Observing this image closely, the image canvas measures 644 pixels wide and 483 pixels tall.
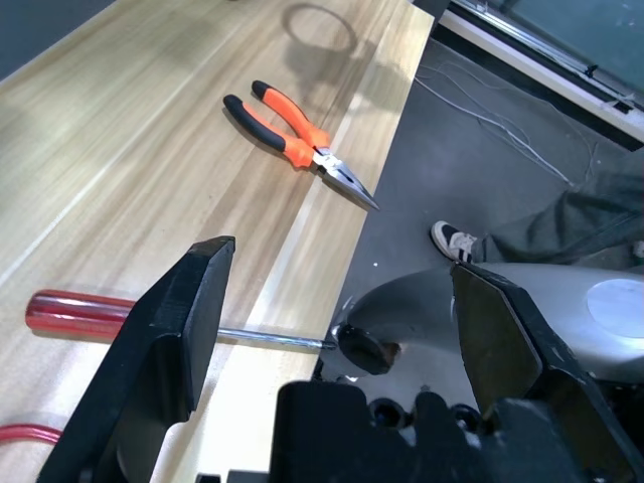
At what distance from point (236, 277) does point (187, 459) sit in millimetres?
116

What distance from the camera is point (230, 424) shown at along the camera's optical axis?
234 mm

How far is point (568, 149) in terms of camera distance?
65.09 inches

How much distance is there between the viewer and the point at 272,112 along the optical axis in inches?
15.00

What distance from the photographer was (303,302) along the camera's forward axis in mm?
287

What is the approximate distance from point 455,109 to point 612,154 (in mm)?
790

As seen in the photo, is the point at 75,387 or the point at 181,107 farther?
the point at 181,107

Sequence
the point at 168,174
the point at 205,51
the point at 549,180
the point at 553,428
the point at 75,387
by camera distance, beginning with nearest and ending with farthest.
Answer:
the point at 553,428 → the point at 75,387 → the point at 168,174 → the point at 205,51 → the point at 549,180

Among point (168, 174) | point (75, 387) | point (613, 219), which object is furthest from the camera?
point (613, 219)

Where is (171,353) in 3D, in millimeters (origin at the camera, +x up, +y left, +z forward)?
(-22, 30, 81)

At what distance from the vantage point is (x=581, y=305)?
1.081 ft

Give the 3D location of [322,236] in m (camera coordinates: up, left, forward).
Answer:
(0.006, -0.004, 0.323)

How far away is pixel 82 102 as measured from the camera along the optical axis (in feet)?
1.062

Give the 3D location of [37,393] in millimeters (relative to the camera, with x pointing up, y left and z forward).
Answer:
(-82, 153, 218)

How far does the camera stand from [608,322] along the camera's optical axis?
313mm

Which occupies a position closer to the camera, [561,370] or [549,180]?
[561,370]

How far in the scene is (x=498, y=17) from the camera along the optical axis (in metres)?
1.705

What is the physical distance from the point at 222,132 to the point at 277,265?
13.7 cm

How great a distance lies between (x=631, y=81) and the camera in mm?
1764

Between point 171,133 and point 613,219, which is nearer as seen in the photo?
point 171,133

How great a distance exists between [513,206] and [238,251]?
51.57 inches

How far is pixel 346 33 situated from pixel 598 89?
1.782m

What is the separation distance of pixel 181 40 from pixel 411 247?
88.4 cm
